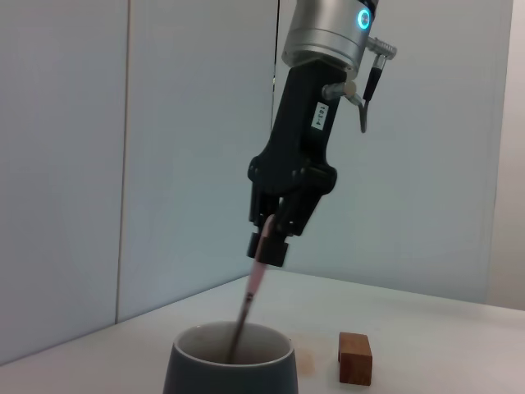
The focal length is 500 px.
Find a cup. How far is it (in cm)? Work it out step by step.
Location: (263, 367)
Edge pixels: (170, 357), (294, 357)
Span in pixels = 294 - 170 = 124 px
True span: about 7.7 cm
Depth = focal length * true span / span in pixels = 500 * 7.7 / 124 = 31.0 cm
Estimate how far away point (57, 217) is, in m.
0.518
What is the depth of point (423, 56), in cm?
86.0
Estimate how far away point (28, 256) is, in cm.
49.1
